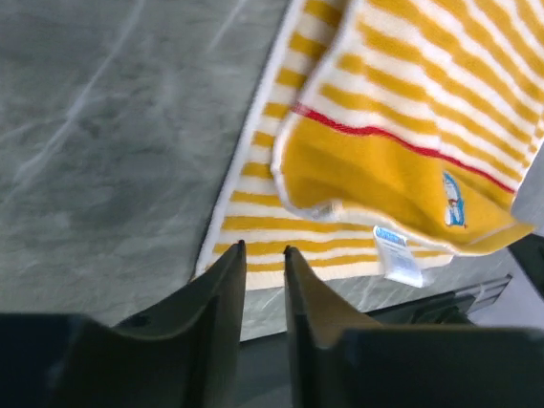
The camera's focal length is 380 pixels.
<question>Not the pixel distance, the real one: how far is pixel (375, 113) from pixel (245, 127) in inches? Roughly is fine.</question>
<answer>3</answer>
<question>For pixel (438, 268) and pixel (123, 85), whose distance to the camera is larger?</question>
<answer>pixel (438, 268)</answer>
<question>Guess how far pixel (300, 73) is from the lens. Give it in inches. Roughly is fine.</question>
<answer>7</answer>
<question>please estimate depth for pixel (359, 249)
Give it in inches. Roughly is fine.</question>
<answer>12</answer>
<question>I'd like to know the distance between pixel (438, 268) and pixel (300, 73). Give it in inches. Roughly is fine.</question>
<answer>14</answer>
